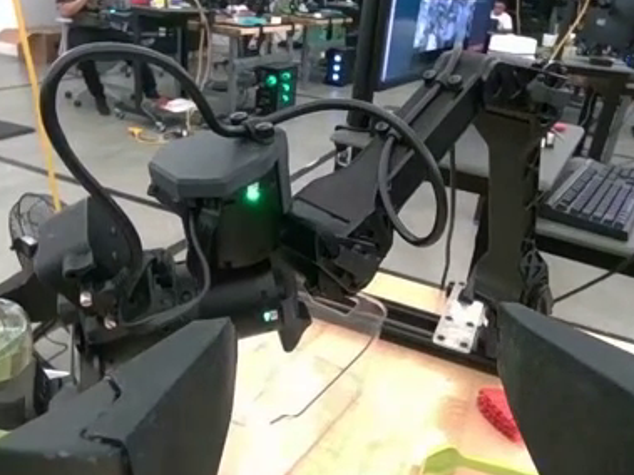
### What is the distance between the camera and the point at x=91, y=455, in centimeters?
5.4 cm.

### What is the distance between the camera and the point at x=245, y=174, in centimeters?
29.2 cm.

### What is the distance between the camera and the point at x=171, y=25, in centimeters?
444.7 cm.

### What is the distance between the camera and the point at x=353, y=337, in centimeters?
74.6 cm.

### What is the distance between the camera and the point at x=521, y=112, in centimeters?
47.9 cm.

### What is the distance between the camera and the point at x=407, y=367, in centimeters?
70.2 cm.

